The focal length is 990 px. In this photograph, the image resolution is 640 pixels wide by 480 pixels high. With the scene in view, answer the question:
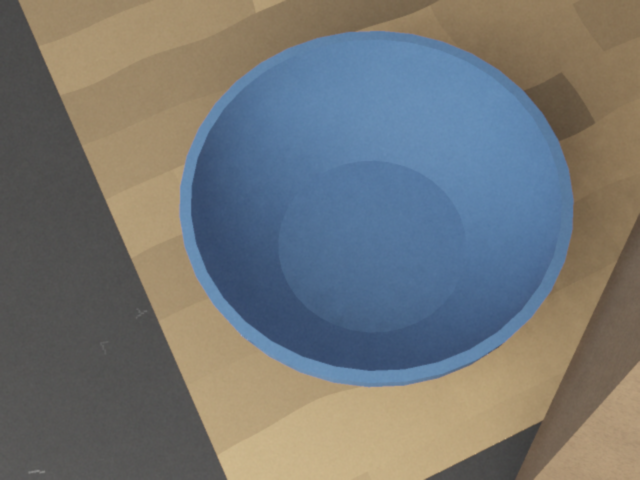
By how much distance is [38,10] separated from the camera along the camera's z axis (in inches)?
13.07

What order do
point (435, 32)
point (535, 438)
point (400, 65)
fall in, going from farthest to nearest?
1. point (435, 32)
2. point (400, 65)
3. point (535, 438)

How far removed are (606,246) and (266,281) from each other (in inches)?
3.95

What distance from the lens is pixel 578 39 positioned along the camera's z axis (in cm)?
32.2

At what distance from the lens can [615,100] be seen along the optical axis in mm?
312

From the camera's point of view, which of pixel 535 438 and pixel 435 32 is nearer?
pixel 535 438

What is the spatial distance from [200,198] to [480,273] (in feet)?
0.267

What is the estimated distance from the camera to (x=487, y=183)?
0.946ft

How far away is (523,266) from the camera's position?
0.884ft

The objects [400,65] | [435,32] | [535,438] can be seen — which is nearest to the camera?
[535,438]

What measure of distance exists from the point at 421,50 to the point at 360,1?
0.058 metres

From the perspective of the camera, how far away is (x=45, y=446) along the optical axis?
0.272m

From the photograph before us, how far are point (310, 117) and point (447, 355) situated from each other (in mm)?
84

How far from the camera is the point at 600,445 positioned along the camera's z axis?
6.64 inches

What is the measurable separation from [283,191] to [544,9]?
110 mm

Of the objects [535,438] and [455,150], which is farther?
[455,150]

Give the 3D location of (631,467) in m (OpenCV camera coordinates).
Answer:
(0.053, 0.039, 0.170)

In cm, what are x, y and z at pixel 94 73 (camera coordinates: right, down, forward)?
(-7.3, -5.4, 32.1)

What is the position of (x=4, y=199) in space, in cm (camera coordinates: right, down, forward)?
(-9.6, -1.2, 30.4)

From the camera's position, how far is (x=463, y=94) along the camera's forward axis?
0.937ft

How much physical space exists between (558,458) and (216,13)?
0.658 ft

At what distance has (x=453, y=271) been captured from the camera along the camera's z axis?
285 millimetres
